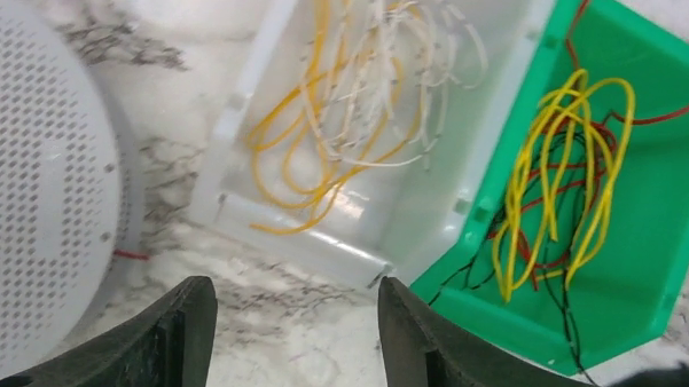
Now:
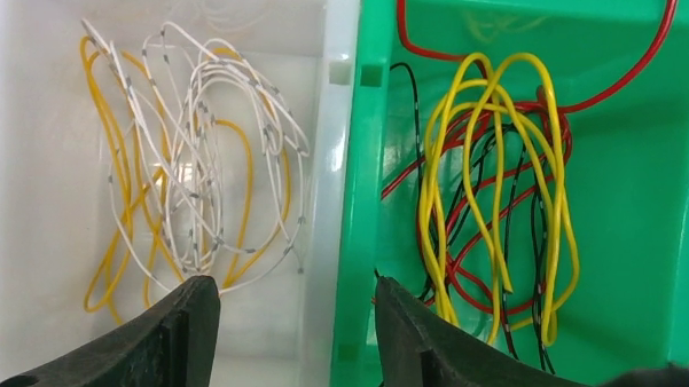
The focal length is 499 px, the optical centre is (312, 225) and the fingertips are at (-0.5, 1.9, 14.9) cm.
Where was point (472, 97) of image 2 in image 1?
[565, 103]
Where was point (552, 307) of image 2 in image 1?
[578, 263]
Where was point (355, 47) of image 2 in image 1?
[546, 23]
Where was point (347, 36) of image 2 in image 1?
[543, 14]
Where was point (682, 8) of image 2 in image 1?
out of view
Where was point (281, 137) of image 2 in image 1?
[445, 74]
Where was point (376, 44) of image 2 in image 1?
[560, 24]
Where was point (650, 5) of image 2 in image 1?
out of view
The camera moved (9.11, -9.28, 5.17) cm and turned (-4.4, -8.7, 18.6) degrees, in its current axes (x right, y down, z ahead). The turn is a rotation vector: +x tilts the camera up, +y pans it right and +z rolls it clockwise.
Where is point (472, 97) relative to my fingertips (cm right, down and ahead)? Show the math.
Same point in image 1: (565, 103)
Lens distortion: small
With the camera's turn undone = (565, 103) rotated by (4.4, 8.7, -18.6) degrees = (610, -48)
Disparity in y = -48 - 97 = -145 px
Pixels from centre = -48 - 225 = -273 px
Depth = (focal length * move down - pixels from centre * move ahead) / disparity = (499 * (-9.28) - (-273) * 5.17) / (-145) = (-4630.72 - (-1411.41)) / (-145) = -3219.31 / (-145) = 22.2 cm
Right of the camera = (x - centre x) * depth / focal length = (472 - 312) * 22.2 / 499 = 7.1 cm
Down from the camera = (y - centre y) * depth / focal length = (97 - 225) * 22.2 / 499 = -5.7 cm
From the fingertips = (right, down, depth) - fingertips = (7.1, -5.7, 22.2) - (-0.5, 1.9, 14.9) = (7.6, -7.6, 7.3) cm
Would closing now pinch that exact spot? no
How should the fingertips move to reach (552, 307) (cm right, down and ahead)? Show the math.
Same point in image 1: (578, 263)
Lens distortion: small
With the camera's turn undone = (578, 263) rotated by (4.4, 8.7, -18.6) degrees = (676, 118)
Disparity in y = 118 - 307 = -189 px
Pixels from centre = 118 - 225 = -107 px
Depth = (focal length * move down - pixels from centre * move ahead) / disparity = (499 * (-9.28) - (-107) * 5.17) / (-189) = (-4630.72 - (-553.19)) / (-189) = -4077.53 / (-189) = 21.6 cm
Right of the camera = (x - centre x) * depth / focal length = (552 - 312) * 21.6 / 499 = 10.4 cm
Down from the camera = (y - centre y) * depth / focal length = (307 - 225) * 21.6 / 499 = 3.5 cm
From the fingertips = (right, down, depth) - fingertips = (10.4, 3.5, 21.6) - (-0.5, 1.9, 14.9) = (10.9, 1.6, 6.7) cm
Would closing now pinch that exact spot? no
